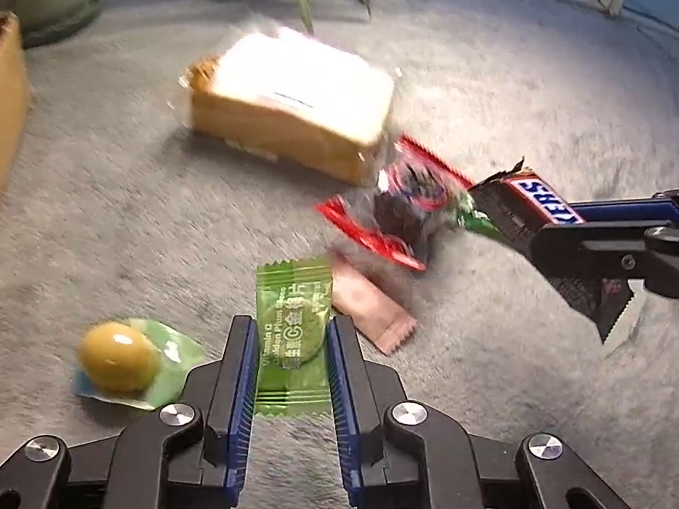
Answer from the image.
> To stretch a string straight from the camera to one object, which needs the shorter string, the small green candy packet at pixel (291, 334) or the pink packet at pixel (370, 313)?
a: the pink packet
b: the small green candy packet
b
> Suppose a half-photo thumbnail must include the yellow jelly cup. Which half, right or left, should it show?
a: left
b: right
a
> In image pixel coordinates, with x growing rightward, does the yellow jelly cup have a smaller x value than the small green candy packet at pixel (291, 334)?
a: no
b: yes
b
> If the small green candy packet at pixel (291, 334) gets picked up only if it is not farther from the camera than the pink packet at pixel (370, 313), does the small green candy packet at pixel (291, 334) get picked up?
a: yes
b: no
a
